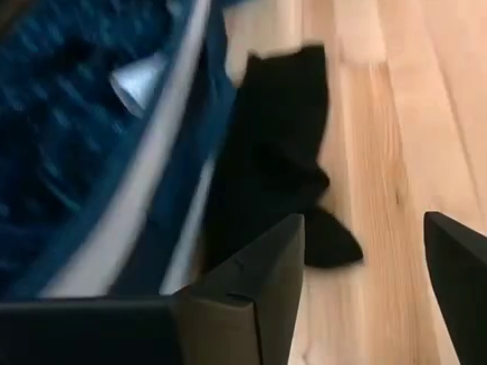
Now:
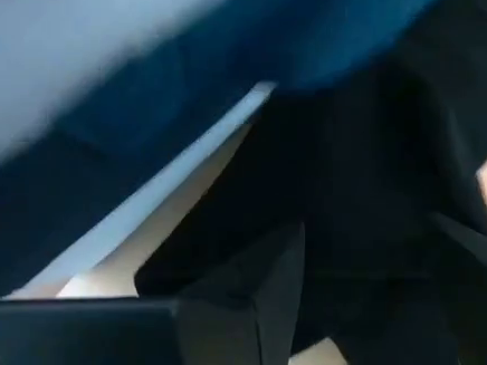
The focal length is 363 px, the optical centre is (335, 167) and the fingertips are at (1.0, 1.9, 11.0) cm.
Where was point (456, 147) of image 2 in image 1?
[300, 164]
